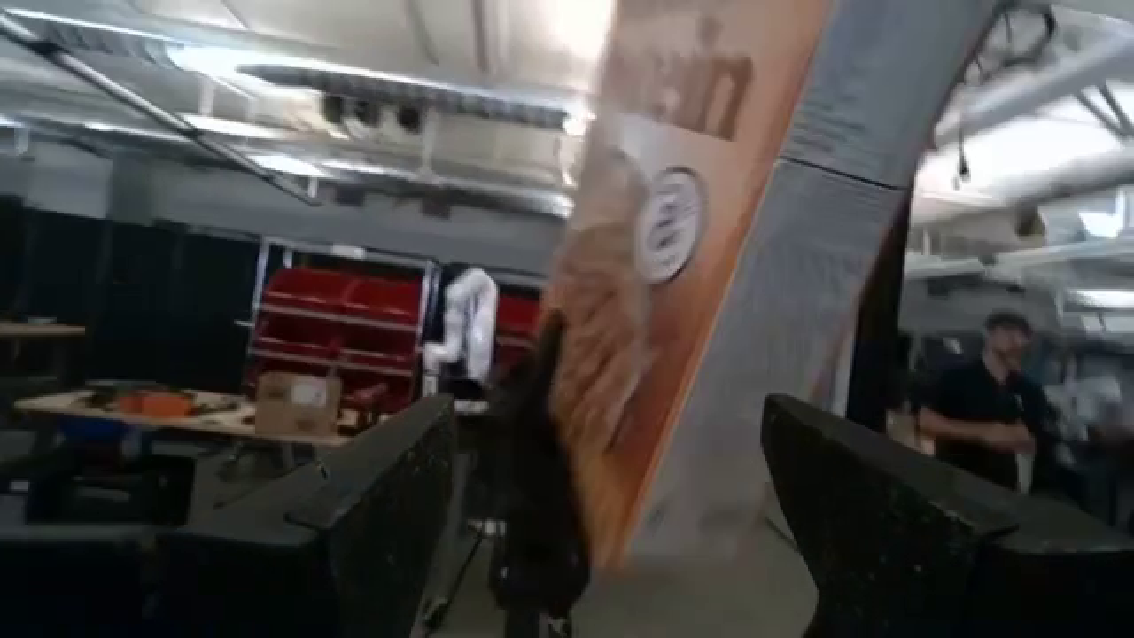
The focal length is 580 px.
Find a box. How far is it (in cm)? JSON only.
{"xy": [296, 397], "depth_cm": 265.0}
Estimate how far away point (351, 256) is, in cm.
471.4
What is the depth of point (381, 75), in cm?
375.3
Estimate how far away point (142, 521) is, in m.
2.483
